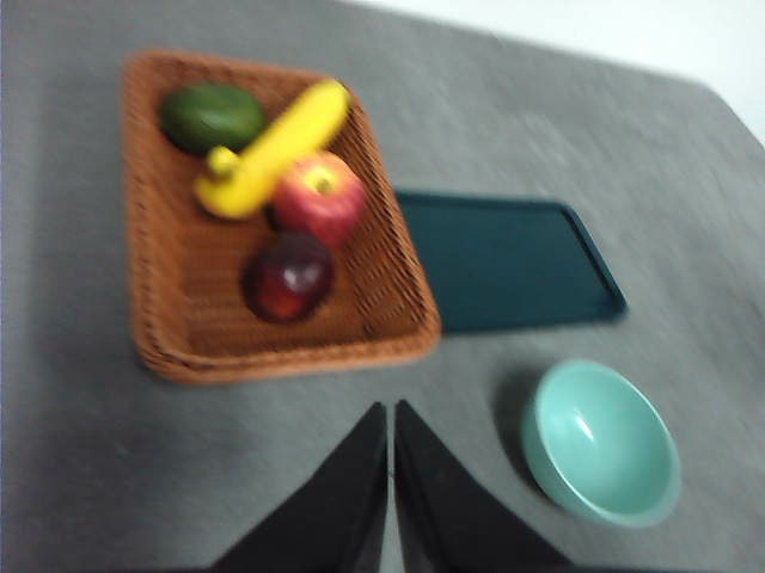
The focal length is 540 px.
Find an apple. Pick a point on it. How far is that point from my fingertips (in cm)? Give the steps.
Where the fingertips would meet: at (395, 417), depth ≈ 12.3 cm
Apple: at (319, 197), depth ≈ 39.6 cm
Forward = object depth - fingertip depth = 39.6 - 12.3 = 27.3 cm
Right of the fingertips ≈ -5.3 cm
Down from the fingertips ≈ -9.5 cm
Total distance = √(forward² + right² + down²) = √(27.3² + (-5.3)² + (-9.5)²) = 29.4 cm
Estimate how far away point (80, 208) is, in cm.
40.2
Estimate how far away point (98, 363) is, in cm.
34.4
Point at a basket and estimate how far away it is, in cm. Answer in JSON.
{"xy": [169, 324], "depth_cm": 33.1}
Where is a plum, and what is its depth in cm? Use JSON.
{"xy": [288, 275], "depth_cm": 35.2}
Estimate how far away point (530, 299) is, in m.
0.524
